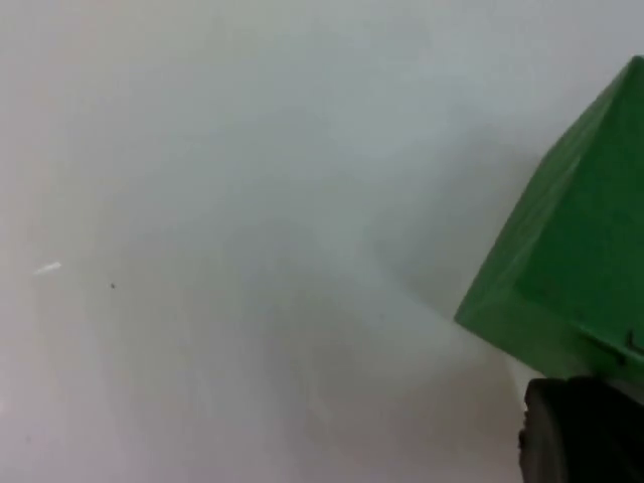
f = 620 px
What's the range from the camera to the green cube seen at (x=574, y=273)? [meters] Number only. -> 0.097
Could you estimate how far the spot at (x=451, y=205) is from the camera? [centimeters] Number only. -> 16.0
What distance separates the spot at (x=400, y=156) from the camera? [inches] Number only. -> 6.4
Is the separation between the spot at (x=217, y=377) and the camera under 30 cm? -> Yes.
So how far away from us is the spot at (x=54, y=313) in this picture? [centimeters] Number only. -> 15.4
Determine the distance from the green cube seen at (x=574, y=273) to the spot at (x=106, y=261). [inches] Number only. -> 4.4
